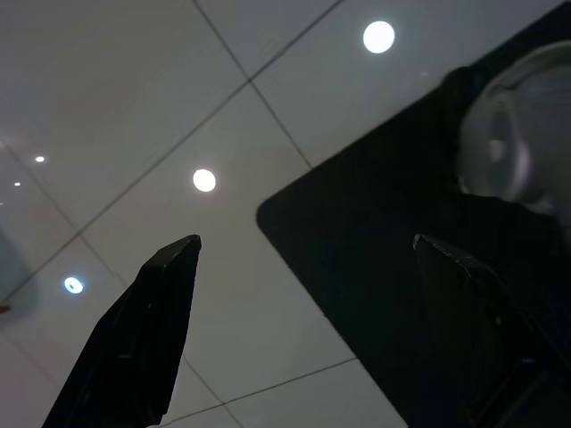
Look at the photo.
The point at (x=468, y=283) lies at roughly 7.9 centimetres from the camera.
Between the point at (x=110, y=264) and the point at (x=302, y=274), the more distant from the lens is the point at (x=110, y=264).
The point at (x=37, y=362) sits 107.9 centimetres from the camera.
